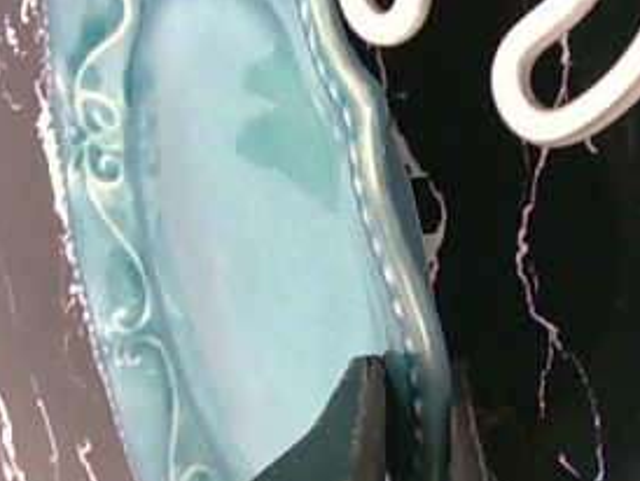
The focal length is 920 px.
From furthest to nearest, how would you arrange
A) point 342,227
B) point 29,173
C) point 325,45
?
point 29,173 > point 342,227 > point 325,45

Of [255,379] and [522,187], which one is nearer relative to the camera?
[522,187]

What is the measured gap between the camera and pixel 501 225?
0.19 meters

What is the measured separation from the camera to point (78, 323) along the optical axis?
34.2 cm

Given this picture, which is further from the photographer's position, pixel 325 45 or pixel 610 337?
pixel 610 337

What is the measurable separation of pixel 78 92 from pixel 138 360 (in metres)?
0.07

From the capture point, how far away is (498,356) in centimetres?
19.4

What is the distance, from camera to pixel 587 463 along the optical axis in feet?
0.59

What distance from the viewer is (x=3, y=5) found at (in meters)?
0.34

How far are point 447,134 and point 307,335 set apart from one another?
5.2cm

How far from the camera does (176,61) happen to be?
0.20m

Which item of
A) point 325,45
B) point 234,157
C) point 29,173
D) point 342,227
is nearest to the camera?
point 325,45

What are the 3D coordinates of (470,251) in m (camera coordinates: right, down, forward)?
(0.033, 0.002, 0.195)

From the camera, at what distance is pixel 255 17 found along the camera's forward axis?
169 millimetres

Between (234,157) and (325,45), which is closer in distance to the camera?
(325,45)

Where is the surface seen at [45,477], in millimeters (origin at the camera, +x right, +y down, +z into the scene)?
(-113, 99, 394)

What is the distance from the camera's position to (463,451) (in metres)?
0.11

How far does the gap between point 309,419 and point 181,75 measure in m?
0.08

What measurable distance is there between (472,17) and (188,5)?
0.06 meters

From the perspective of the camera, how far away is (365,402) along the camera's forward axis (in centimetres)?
12.2

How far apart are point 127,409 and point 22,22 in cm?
15.6

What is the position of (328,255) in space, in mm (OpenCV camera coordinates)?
(2, 3, 173)

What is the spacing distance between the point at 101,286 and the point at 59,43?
6.0 centimetres
